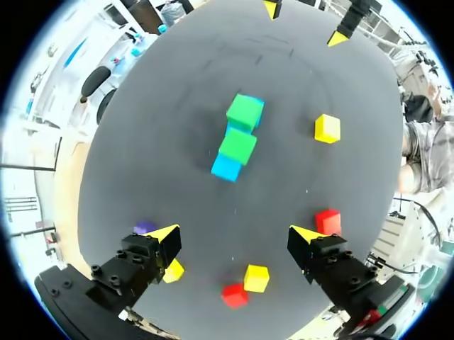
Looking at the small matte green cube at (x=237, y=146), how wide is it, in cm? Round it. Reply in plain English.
To fit around the small matte green cube at (x=237, y=146), the fingers should spread 3 centimeters.
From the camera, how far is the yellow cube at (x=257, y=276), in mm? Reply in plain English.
Measured from the camera, the yellow cube at (x=257, y=276) is 170 millimeters away.
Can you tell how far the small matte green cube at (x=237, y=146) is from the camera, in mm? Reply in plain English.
The depth of the small matte green cube at (x=237, y=146) is 151 millimeters.
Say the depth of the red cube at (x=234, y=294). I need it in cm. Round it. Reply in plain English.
The red cube at (x=234, y=294) lies at roughly 17 centimeters from the camera.
